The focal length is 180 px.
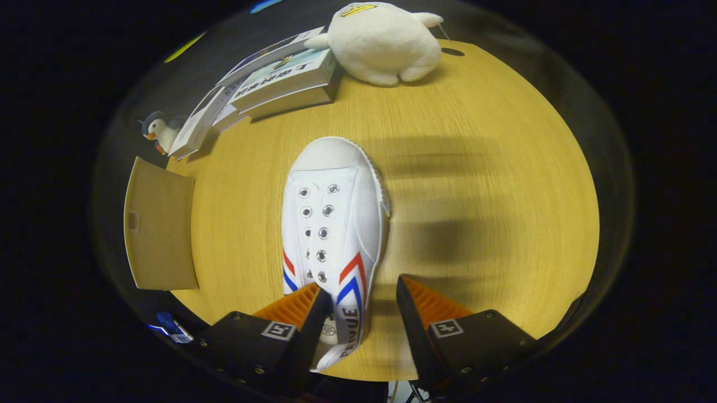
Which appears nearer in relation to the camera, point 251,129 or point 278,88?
point 278,88

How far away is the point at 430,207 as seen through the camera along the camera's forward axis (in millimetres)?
170

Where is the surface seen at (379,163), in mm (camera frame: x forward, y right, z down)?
(187, 15, -54)

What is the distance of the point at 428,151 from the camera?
0.179 m

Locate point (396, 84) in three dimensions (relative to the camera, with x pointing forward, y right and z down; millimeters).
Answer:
(199, 44, -199)

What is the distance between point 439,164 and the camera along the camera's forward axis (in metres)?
0.175

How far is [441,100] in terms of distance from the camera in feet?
0.612

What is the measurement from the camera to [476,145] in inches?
6.68

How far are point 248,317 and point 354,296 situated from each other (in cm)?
7.7

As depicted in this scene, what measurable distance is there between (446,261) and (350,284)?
0.314ft

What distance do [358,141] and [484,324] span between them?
21.7cm

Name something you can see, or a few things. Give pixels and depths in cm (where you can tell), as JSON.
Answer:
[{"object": "flat tan cardboard panel", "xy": [160, 224]}, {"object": "round wooden tabletop", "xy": [493, 185], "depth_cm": 16.0}, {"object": "white plush toy", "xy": [381, 42]}]

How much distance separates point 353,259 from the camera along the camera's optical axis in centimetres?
12.4

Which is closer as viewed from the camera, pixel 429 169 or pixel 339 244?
pixel 339 244

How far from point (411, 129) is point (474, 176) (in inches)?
3.60

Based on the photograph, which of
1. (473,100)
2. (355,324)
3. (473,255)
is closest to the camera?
(355,324)

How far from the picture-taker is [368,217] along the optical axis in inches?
5.17

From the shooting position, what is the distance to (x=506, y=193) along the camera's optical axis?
155 millimetres
